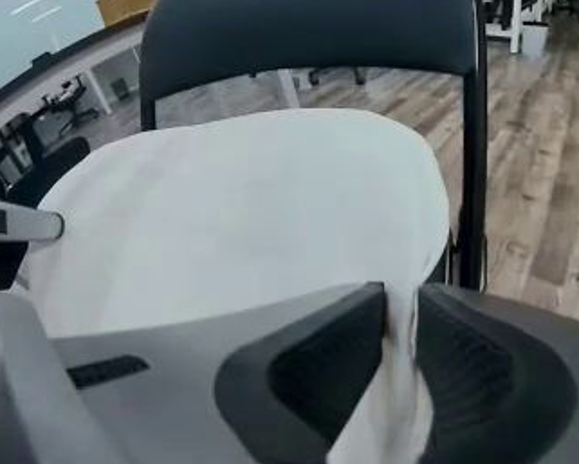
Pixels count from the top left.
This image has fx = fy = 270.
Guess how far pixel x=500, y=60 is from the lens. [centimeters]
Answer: 128.0
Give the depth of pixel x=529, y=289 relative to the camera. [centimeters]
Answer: 54.0
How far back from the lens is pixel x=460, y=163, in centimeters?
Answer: 87.7
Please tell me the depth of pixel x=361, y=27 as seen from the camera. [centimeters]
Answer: 19.6
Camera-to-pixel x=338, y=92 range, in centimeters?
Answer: 161.2
